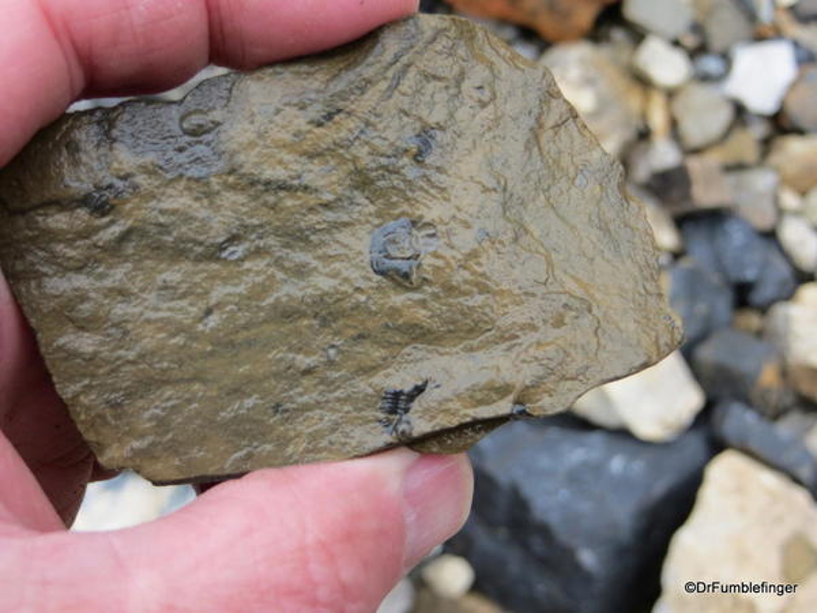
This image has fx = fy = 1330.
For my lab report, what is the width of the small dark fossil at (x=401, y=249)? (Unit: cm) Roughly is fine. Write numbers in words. One centimetre.
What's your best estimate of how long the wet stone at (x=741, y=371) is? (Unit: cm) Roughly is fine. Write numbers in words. Three centimetres.
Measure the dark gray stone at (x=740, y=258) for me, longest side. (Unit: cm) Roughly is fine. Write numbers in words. Four centimetres.
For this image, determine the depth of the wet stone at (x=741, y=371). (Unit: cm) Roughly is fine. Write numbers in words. Thirty-five centimetres.
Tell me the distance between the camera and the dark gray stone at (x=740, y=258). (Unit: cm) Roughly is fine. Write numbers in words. Thirty-eight centimetres.
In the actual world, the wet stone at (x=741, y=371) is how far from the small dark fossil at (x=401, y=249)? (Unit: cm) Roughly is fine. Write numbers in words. Sixteen centimetres.
